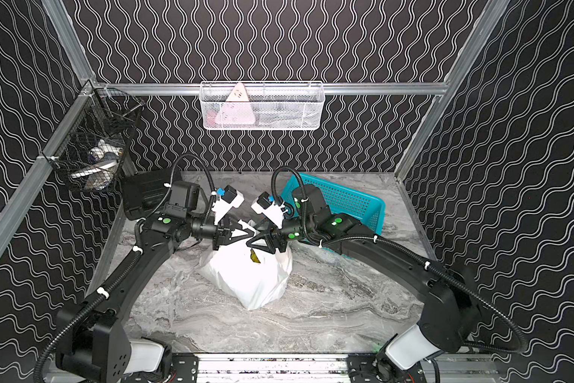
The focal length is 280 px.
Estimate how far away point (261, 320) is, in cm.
84.7
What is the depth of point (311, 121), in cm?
92.2
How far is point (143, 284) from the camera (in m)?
0.505
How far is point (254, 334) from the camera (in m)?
0.823
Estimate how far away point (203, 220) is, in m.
0.664
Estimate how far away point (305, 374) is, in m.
0.762
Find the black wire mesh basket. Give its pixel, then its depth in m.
(90, 151), 0.858 m
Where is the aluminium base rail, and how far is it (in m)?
(215, 373), 0.770 m
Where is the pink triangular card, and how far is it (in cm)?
(237, 109), 90.5 cm
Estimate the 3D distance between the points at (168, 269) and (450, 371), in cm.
87.9
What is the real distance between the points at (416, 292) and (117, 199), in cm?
107.9
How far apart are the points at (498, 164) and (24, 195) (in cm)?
118.3
